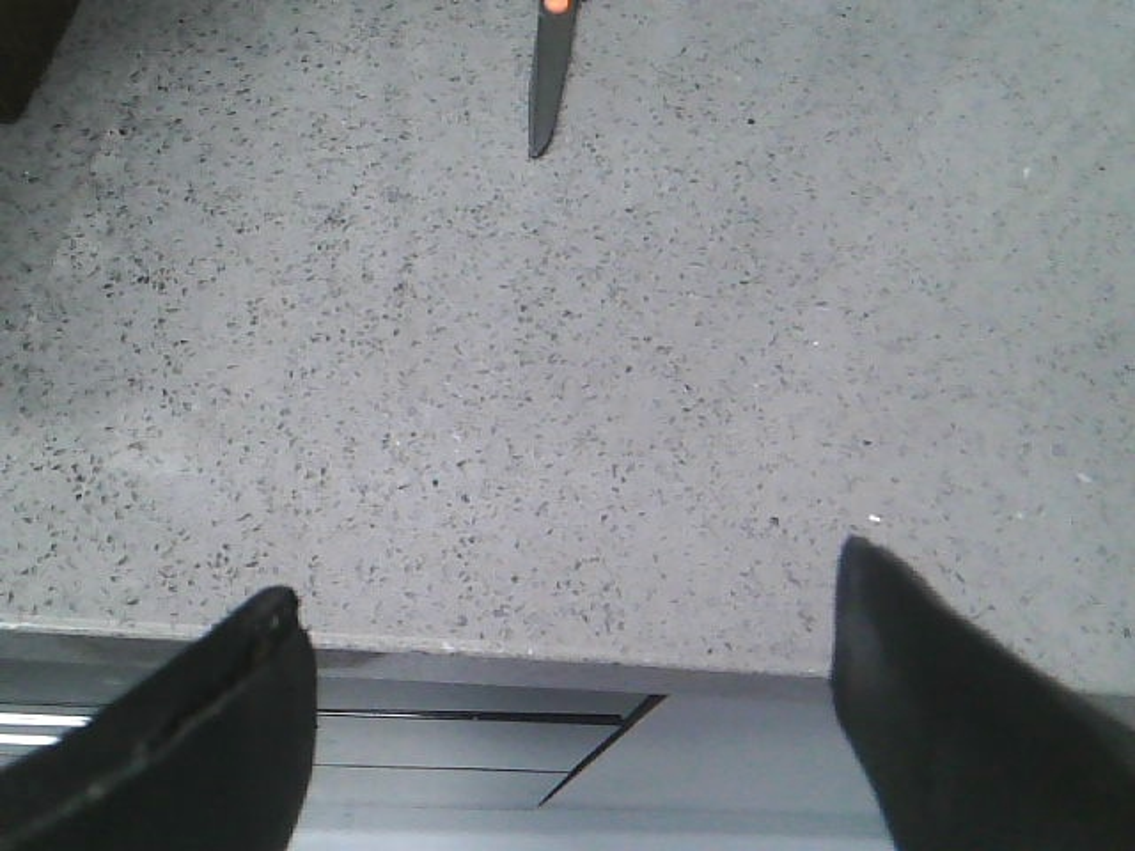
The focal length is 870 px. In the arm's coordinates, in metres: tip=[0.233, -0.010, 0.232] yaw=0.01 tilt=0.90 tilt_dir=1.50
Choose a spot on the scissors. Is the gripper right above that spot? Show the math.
Scissors: at (545, 80)
Going straight down, the gripper lands at: (533, 783)
Offset right in the image ≈ 0.003 m
Offset up in the image ≈ 0.257 m
Image right, in the arm's axes = (cos(yaw), sin(yaw)) = (cos(0.01), sin(0.01)) = (1.000, 0.010)
Image up, in the arm's axes = (-sin(yaw), cos(yaw)) = (-0.010, 1.000)
Move = offset right * image right + offset up * image up = 0.003 * (1.000, 0.010) + 0.257 * (-0.010, 1.000) = (0.000, 0.257) m
Target = tip + move = (0.233, -0.010) + (0.000, 0.257) = (0.233, 0.247) m
Distance to move = sqrt(0.000^2 + 0.257^2) = 0.257 m
Lined up (within 0.02 m)? 0.257 >= 0.02, so no
